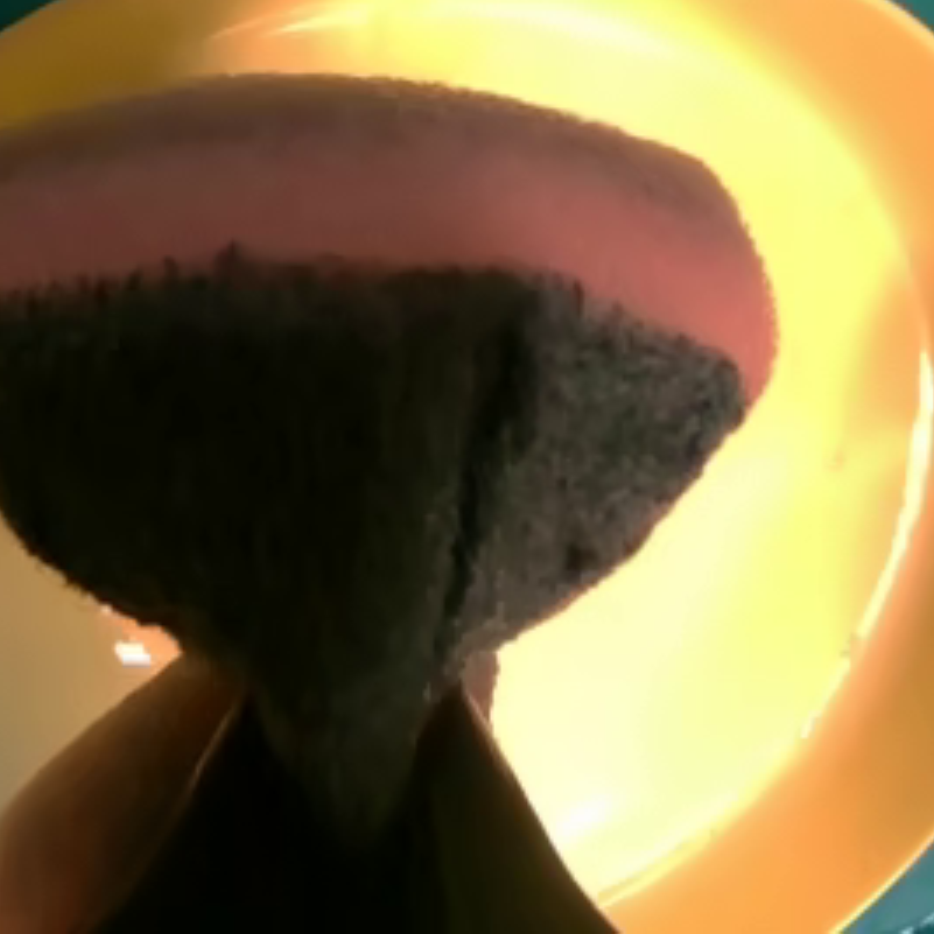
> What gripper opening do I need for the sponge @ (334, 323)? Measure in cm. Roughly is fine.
approximately 5 cm
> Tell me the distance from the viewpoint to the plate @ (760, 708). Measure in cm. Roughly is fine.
approximately 18 cm
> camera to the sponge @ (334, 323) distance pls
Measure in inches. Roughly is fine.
approximately 3 in
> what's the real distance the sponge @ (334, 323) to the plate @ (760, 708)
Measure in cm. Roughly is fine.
approximately 15 cm
